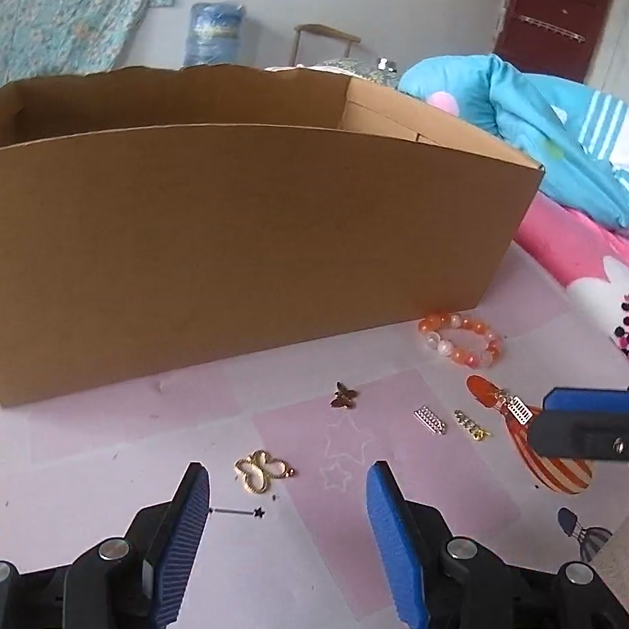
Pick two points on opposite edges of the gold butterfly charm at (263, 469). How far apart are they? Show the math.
Physical span ≈ 1.8 cm
Opposite edges: (241, 484), (279, 459)
Span in the image = sqrt((279 - 241)^2 + (484 - 459)^2) = 45 px
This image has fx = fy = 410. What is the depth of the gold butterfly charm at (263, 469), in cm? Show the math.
Depth = focal length * physical span / span in the image = 410 * 1.8 / 45 = 16.4 cm
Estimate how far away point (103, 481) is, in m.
0.141
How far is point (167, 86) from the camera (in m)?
0.250
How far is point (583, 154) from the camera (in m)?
0.429
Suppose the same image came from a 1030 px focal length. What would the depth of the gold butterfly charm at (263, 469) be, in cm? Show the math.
Depth = focal length * physical span / span in the image = 1030 * 1.8 / 45 = 41.2 cm
